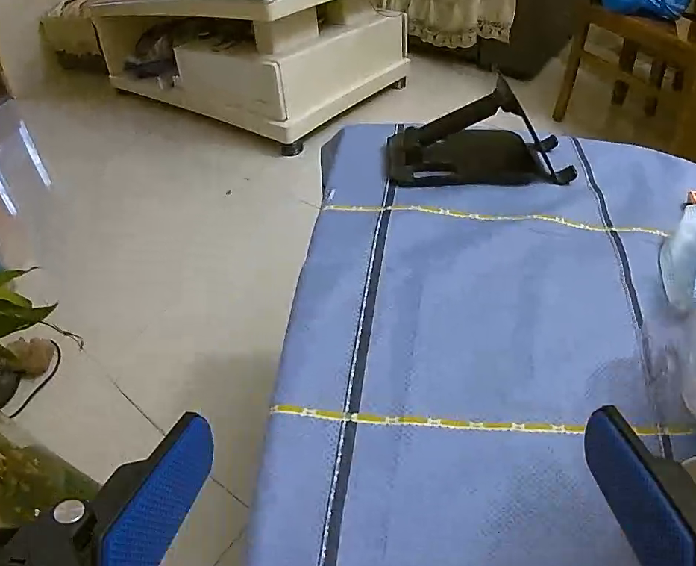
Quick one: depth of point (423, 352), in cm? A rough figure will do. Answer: Looks like 24 cm.
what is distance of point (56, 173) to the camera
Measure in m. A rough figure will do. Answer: Around 1.37 m.
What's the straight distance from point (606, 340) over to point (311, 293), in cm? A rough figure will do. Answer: Around 18 cm.
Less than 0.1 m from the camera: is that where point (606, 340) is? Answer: Nope.
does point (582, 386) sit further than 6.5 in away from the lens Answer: Yep.
